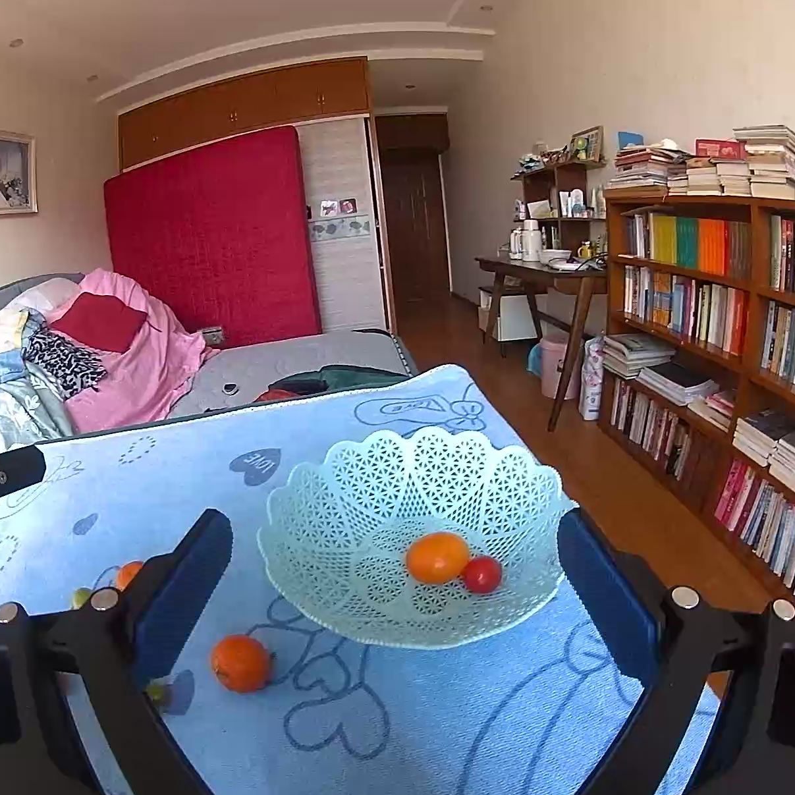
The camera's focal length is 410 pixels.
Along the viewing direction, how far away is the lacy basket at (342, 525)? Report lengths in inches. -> Maybe 12.4in.
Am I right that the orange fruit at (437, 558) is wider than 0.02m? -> yes
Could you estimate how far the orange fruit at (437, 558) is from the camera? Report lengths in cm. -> The orange fruit at (437, 558) sits about 25.0cm away.
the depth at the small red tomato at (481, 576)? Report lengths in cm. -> The depth is 24.3cm.
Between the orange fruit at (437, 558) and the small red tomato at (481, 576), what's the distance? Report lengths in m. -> 0.032m
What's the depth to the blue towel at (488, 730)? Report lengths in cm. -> Its depth is about 15.8cm.
